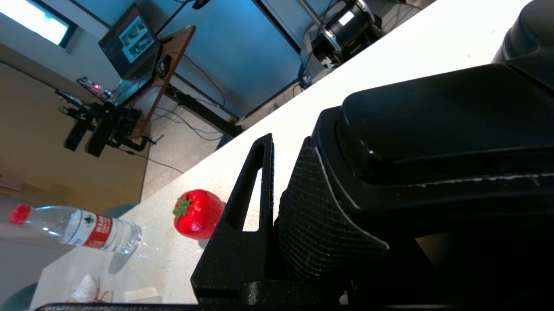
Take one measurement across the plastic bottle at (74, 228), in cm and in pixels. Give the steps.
Physical span ≈ 6.4 cm
Endpoints: (71, 244), (78, 209)
Span in pixels = sqrt((78 - 71)^2 + (244 - 209)^2) = 36 px
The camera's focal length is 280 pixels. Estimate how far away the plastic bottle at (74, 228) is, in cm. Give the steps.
Depth = focal length * physical span / span in pixels = 280 * 6.4 / 36 = 49.8 cm
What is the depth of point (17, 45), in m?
2.283
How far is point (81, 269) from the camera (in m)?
0.693
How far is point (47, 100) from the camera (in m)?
2.191
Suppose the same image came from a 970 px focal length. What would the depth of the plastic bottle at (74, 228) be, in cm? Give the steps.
Depth = focal length * physical span / span in pixels = 970 * 6.4 / 36 = 172.4 cm
